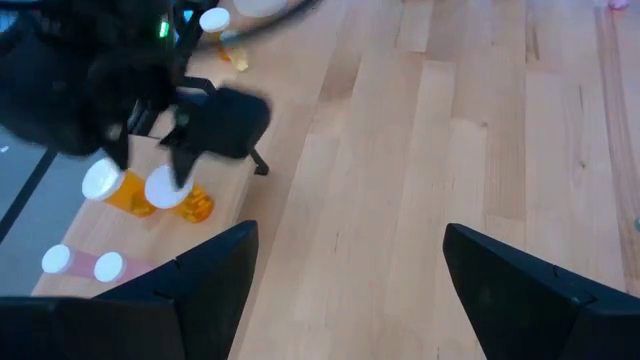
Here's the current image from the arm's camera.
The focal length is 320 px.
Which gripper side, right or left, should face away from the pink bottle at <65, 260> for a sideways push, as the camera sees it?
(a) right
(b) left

a

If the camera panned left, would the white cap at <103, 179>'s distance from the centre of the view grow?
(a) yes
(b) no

b

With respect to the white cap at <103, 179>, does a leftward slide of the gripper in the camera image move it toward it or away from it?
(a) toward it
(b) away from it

a

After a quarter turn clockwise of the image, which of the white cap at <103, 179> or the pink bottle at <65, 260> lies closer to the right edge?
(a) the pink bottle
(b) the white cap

b

